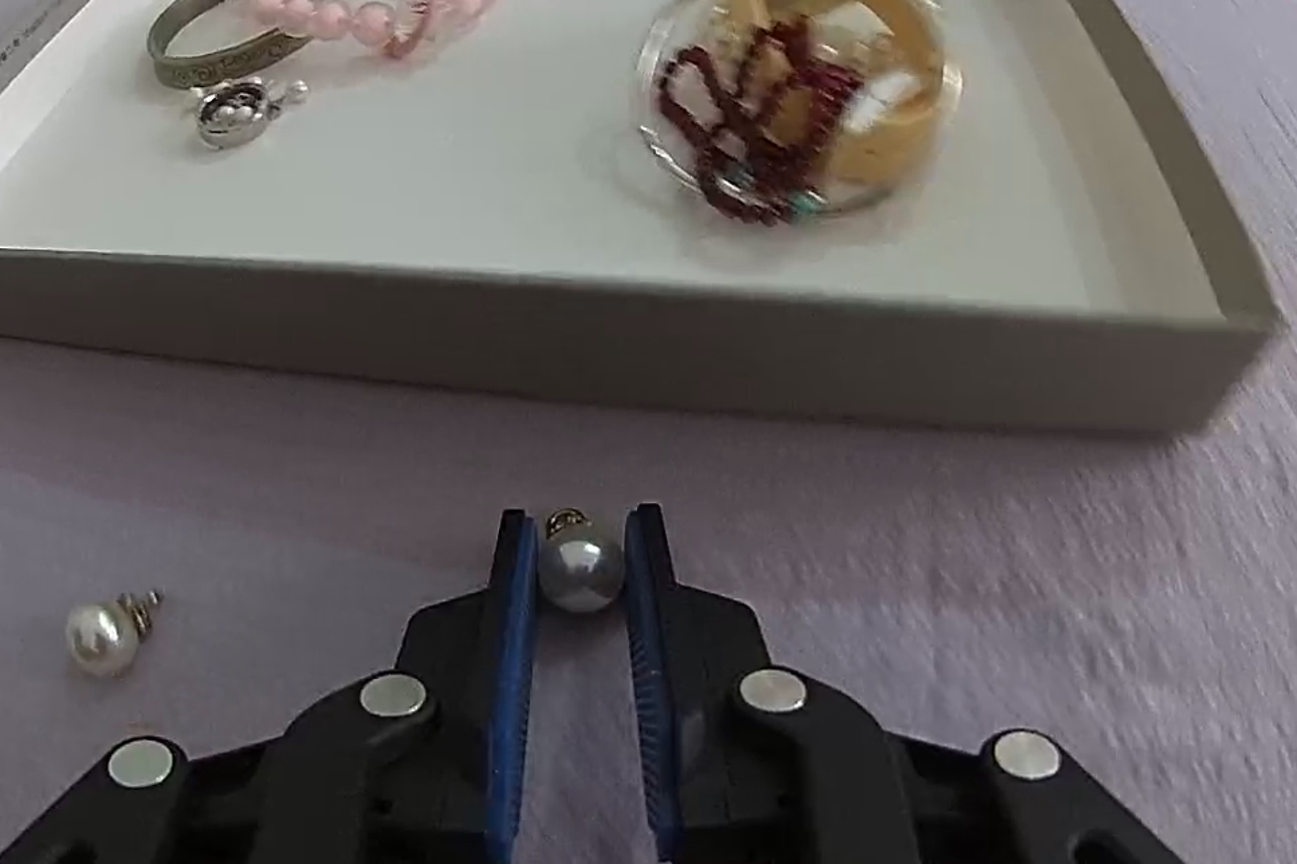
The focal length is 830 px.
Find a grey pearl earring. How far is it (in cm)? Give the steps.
Position in the image: (581, 573)
Endpoints: (580, 511), (580, 615)
Size in pixels = 615 - 511 = 104 px
Physical size ≈ 1.6 cm
Distance = focal length · physical size / size in pixels = 830 · 1.6 / 104 = 12.8 cm
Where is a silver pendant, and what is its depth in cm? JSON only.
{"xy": [236, 117], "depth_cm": 20.8}
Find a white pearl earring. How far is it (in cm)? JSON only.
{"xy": [105, 640], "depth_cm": 11.5}
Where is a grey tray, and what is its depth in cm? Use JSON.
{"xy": [531, 356], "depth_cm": 13.6}
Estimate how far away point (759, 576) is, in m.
0.125
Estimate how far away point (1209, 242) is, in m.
0.127
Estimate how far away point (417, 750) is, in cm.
7.4
